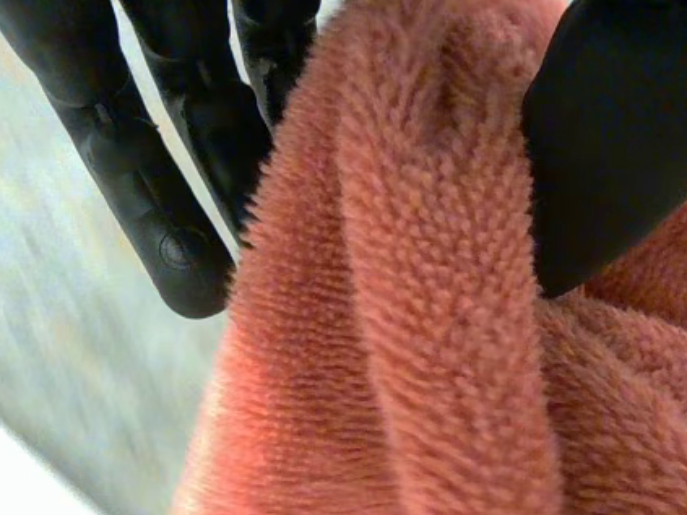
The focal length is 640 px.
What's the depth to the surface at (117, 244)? approx. 0.513 m
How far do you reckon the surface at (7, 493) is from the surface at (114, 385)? approx. 0.108 m
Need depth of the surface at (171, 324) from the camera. approx. 0.507 m
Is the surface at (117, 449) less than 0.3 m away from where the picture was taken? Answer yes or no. no
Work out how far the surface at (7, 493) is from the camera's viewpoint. approx. 0.473 m
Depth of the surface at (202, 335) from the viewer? approx. 0.505 m
